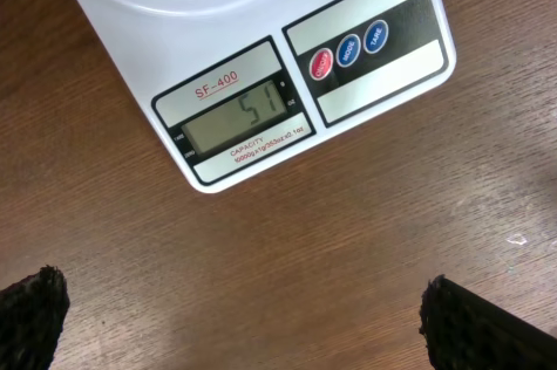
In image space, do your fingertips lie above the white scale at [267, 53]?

no

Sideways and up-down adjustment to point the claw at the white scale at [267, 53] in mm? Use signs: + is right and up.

8, 38

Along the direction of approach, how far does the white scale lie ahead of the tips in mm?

118

